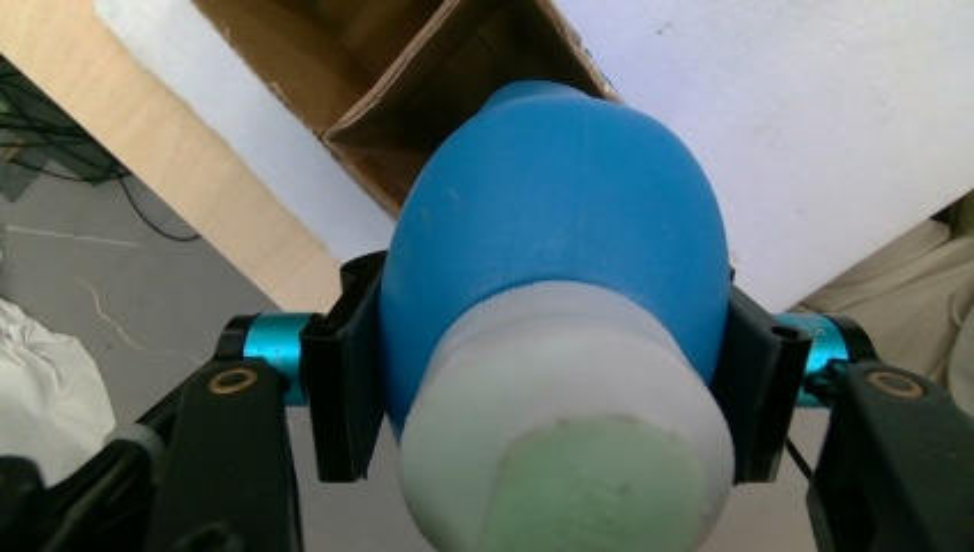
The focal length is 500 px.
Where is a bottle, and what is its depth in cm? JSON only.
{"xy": [506, 261], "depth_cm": 7.7}
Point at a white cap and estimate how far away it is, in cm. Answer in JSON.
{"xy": [566, 445], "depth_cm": 5.1}
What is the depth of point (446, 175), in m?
0.085
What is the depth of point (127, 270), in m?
1.310
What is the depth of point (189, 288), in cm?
131.1
